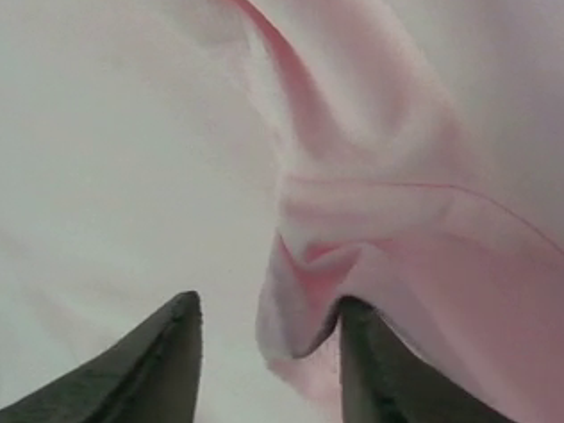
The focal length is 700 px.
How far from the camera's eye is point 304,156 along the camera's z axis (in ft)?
0.557

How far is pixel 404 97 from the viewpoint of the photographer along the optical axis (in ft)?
0.518

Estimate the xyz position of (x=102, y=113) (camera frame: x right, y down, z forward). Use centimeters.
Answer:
(-5.1, -2.8, 20.2)

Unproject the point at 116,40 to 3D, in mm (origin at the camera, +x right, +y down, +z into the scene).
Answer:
(-44, -46, 189)

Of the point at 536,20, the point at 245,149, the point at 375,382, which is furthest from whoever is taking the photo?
the point at 245,149

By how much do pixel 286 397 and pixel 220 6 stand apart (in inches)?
4.72

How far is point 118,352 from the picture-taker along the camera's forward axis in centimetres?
10.7

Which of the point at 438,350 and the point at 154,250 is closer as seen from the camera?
the point at 438,350

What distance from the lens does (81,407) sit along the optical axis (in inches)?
3.36

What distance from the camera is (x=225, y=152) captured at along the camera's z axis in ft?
0.620

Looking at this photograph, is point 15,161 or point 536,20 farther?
point 15,161

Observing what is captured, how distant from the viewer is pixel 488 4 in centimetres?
14.3

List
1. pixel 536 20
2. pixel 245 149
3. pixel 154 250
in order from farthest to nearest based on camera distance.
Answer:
pixel 154 250
pixel 245 149
pixel 536 20

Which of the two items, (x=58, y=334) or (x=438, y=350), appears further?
(x=58, y=334)

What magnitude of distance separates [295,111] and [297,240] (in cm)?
3.1

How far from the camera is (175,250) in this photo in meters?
0.213

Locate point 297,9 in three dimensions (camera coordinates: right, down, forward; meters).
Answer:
(0.003, -0.045, 0.159)

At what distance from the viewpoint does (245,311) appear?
21.0 centimetres

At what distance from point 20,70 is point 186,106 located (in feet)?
0.186

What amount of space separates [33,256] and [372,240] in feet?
0.423

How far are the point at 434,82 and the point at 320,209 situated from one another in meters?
0.041

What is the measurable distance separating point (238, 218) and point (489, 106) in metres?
0.077

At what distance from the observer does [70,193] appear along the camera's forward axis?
221 millimetres
